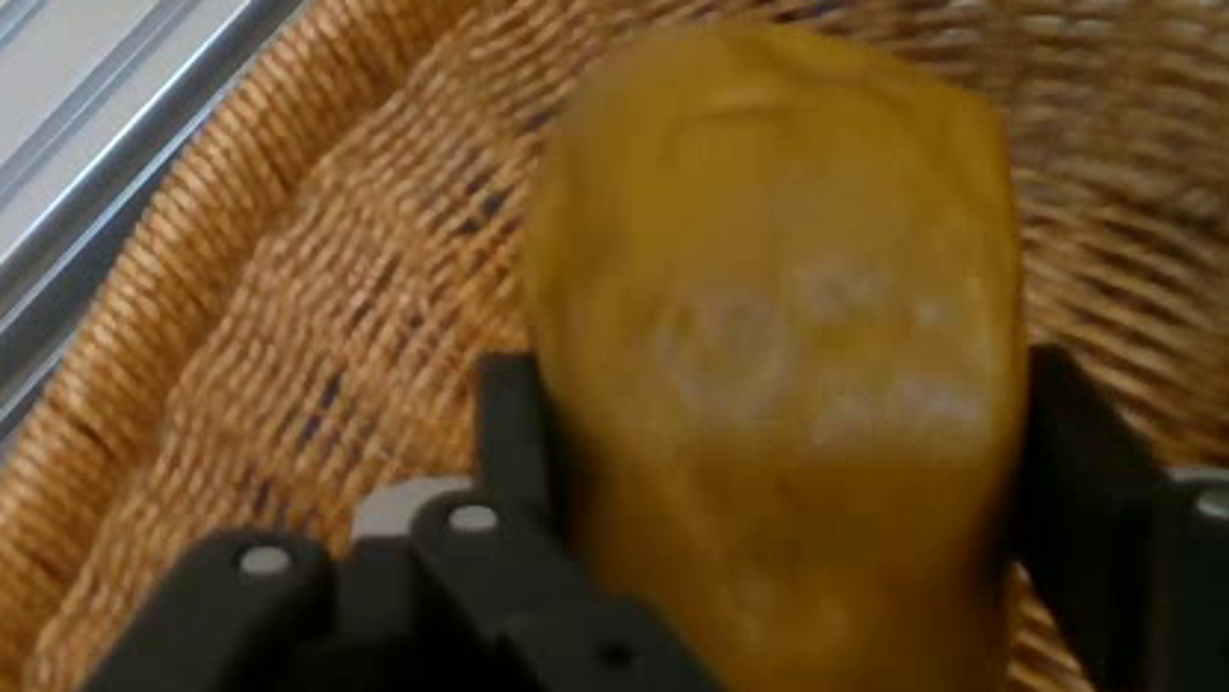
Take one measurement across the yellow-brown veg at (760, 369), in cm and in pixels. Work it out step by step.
True size: about 4.4 cm
Endpoints: (539, 369), (1026, 369)
Apparent size = 1026 - 539 = 487 px
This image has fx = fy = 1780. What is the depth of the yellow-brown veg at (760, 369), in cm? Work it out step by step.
Depth = focal length * true size / apparent size = 1780 * 4.4 / 487 = 16.1 cm
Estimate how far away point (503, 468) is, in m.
0.152
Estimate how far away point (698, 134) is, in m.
0.168
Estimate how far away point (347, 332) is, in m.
0.306
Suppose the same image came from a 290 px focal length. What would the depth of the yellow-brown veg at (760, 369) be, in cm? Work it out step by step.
Depth = focal length * true size / apparent size = 290 * 4.4 / 487 = 2.6 cm
